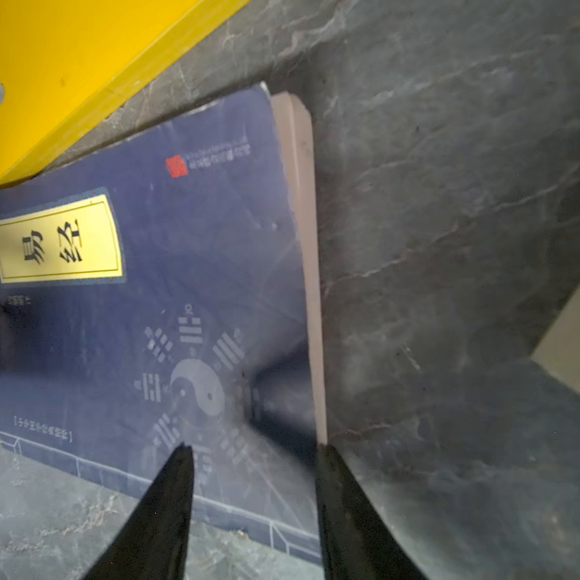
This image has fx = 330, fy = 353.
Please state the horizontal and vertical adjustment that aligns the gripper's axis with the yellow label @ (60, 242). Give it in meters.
left: 0.081 and up: 0.038
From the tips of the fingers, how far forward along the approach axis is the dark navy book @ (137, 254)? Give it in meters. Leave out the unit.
0.048
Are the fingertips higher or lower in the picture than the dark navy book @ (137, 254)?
lower
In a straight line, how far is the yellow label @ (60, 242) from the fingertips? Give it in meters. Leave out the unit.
0.114
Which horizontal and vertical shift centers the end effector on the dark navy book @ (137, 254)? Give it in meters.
left: 0.040 and up: 0.042
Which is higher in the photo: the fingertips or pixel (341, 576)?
the fingertips
